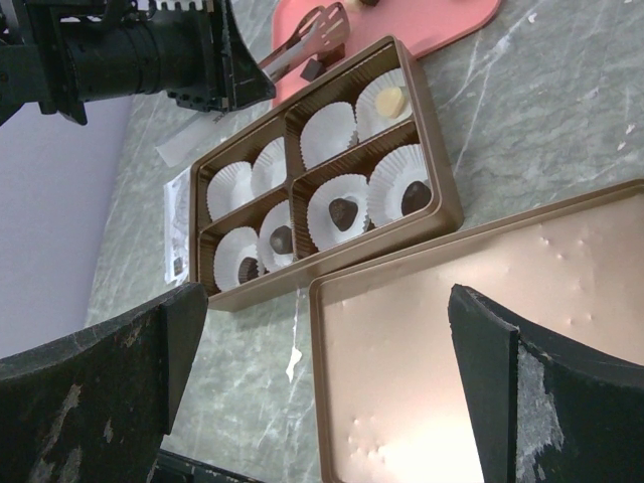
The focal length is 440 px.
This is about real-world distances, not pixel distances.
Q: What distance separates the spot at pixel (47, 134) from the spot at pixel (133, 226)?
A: 23.3 cm.
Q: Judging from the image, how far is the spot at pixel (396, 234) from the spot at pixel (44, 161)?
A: 69.8 cm.
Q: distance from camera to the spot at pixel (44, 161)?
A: 78.7 cm.
